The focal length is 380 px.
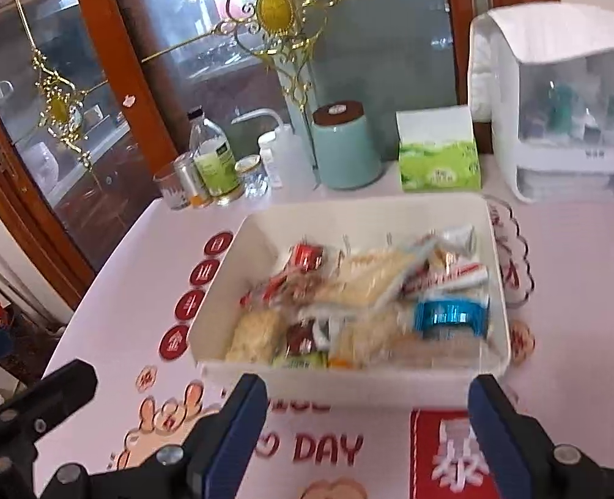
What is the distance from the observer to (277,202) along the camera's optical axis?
68.6 centimetres

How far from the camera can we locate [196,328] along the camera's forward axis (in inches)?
15.21

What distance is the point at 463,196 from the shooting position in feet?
1.367

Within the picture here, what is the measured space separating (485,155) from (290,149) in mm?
353

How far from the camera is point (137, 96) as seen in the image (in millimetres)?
691

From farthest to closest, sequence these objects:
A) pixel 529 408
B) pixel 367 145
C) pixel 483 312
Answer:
pixel 367 145 > pixel 483 312 > pixel 529 408

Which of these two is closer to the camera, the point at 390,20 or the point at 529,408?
the point at 529,408

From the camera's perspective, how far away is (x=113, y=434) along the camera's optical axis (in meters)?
0.406

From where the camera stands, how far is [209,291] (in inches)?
16.33

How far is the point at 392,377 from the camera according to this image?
0.909 feet

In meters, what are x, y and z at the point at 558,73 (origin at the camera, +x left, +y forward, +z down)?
(-0.310, 0.363, -0.240)

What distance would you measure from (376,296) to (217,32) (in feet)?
1.842

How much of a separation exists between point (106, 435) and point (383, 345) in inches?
15.55

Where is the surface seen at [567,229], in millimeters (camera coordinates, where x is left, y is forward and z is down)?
(-366, 437, -36)

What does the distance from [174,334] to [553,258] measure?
0.533 metres

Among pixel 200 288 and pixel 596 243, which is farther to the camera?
pixel 200 288

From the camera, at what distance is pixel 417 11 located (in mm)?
518

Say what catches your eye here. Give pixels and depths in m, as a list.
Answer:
- blue packet (449, 317): 0.350 m
- tray (354, 381): 0.296 m
